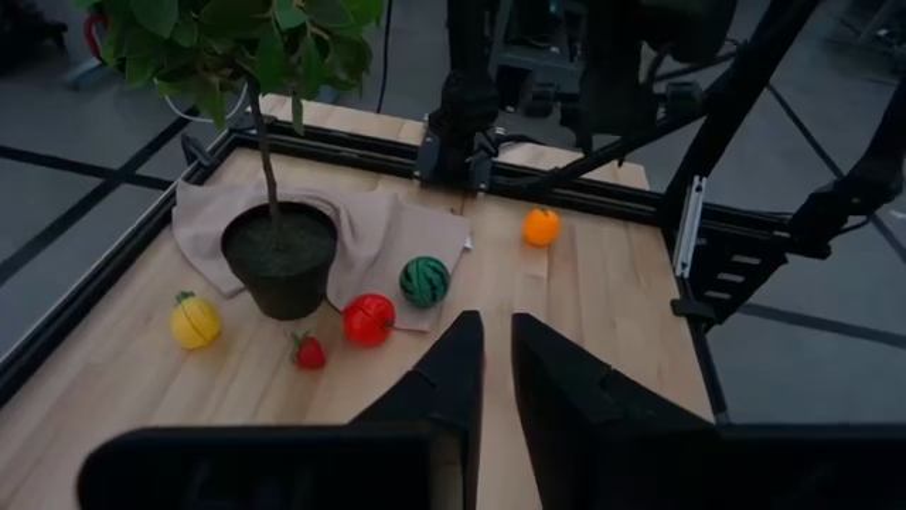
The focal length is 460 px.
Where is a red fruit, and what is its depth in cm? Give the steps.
Position in the image: (370, 316)
Edge pixels: (368, 293), (368, 346)
Span in the image = 346 - 293 = 53 px
Real span ≈ 5.8 cm
Distance = focal length * real span / span in the image = 460 * 5.8 / 53 = 50.3 cm
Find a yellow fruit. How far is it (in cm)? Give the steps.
Position in the image: (193, 320)
Edge pixels: (196, 298), (196, 347)
Span in the image = 347 - 298 = 49 px
Real span ≈ 5.3 cm
Distance = focal length * real span / span in the image = 460 * 5.3 / 49 = 49.8 cm
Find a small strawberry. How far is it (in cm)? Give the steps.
Position in the image: (309, 359)
Edge pixels: (307, 334), (309, 368)
Span in the image = sqrt((309 - 307)^2 + (368 - 334)^2) = 34 px
Real span ≈ 3.7 cm
Distance = focal length * real span / span in the image = 460 * 3.7 / 34 = 50.1 cm
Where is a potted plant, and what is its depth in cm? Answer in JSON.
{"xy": [306, 51], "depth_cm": 31.1}
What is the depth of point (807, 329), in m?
1.85
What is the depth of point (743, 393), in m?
1.59
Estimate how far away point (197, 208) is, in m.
0.63
